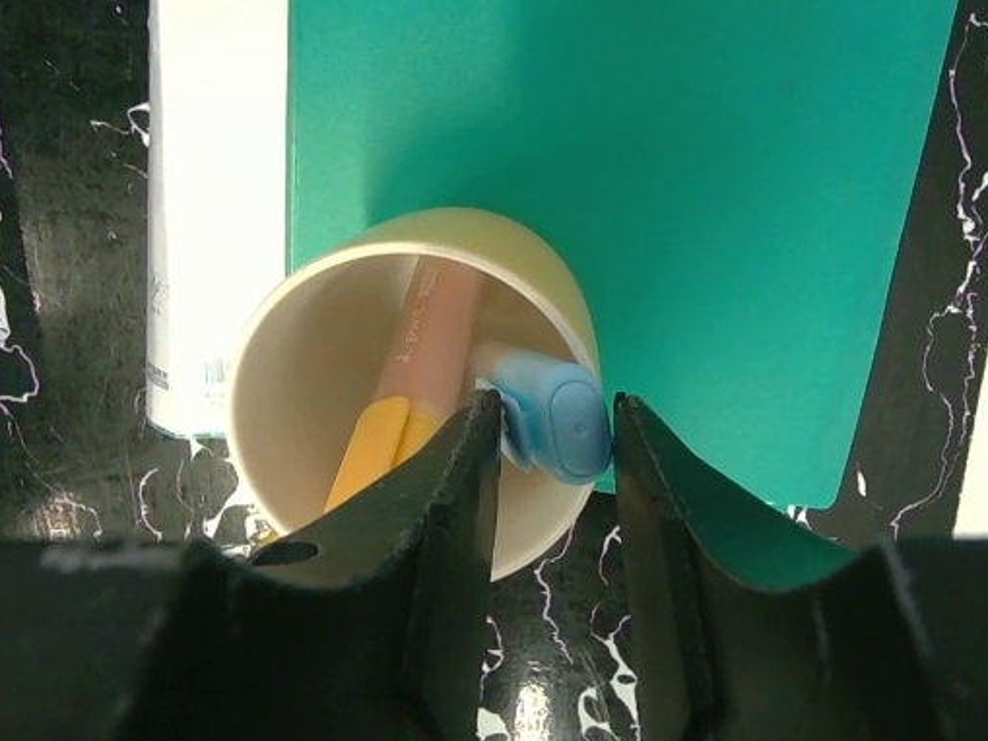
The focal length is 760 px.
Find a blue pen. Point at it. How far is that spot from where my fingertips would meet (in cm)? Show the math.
Where the fingertips would meet: at (553, 410), depth ≈ 14.9 cm
Blue pen: at (558, 433), depth ≈ 14.5 cm
Ahead = object depth - fingertip depth = 14.5 - 14.9 = -0.4 cm
Right of the fingertips ≈ 0.1 cm
Down from the fingertips ≈ 0.4 cm
Distance = √(ahead² + right² + down²) = √((-0.4)² + 0.1² + 0.4²) = 0.6 cm
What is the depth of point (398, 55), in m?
0.233
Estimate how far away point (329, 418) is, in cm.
19.0
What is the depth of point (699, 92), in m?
0.235
